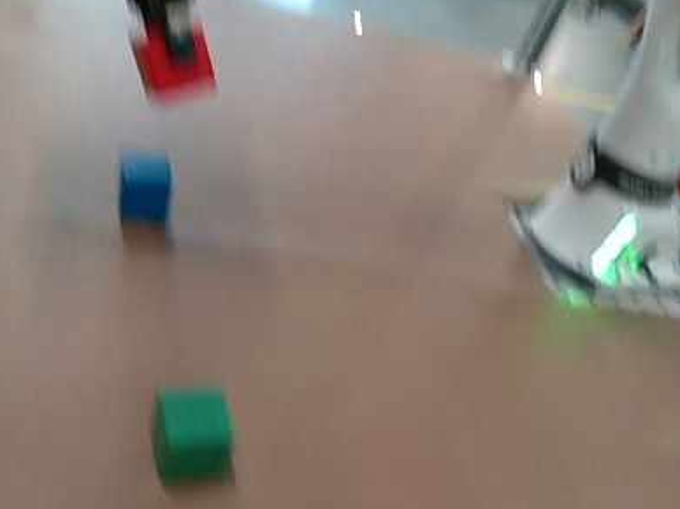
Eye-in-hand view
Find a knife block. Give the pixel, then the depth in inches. not in this picture
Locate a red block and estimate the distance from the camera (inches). x=171, y=67, 22 in
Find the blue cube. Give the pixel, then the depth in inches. x=144, y=186, 26 in
